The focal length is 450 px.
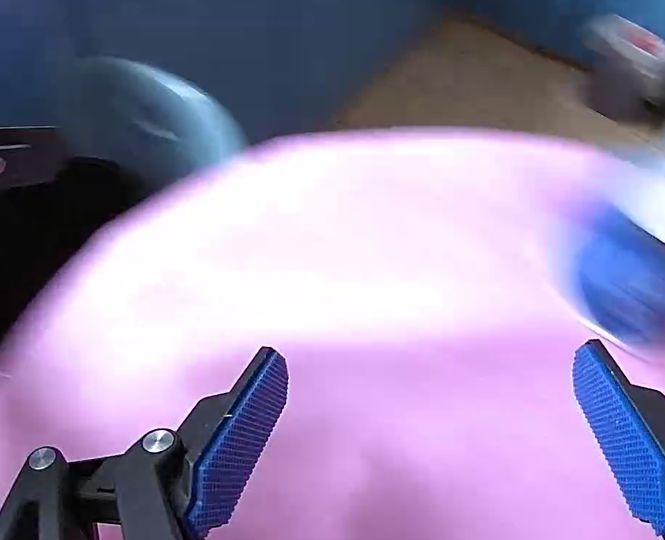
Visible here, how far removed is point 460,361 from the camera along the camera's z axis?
17.4 cm

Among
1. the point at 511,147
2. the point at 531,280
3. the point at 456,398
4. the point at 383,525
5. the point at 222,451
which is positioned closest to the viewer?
the point at 222,451

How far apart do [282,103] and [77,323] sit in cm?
76.3

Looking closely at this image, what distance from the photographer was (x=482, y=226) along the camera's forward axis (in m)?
0.209

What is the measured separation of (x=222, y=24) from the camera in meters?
0.569

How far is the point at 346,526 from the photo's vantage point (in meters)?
0.140

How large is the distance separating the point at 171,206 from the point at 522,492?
0.204m

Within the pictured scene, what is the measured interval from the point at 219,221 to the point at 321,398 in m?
0.096

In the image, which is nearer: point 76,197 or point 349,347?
point 349,347

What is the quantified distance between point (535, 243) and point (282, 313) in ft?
0.412

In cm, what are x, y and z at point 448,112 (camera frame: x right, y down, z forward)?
(32.5, -45.6, 121.1)

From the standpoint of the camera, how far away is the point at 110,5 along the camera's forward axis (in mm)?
387

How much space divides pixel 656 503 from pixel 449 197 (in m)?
0.182

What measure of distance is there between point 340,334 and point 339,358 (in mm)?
10

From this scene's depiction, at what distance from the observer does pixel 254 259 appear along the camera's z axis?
0.651ft

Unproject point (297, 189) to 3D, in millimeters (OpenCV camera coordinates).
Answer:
(-18, -39, 220)

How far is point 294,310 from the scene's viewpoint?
186 mm

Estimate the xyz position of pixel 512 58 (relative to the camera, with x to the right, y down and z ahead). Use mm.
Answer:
(633, -774, 1410)

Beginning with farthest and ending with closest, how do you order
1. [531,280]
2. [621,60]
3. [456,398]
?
[621,60] → [531,280] → [456,398]

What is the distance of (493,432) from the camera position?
0.517 feet

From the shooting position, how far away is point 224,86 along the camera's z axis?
66.4 centimetres

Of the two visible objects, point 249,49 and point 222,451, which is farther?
point 249,49

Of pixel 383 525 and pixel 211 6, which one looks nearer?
pixel 383 525
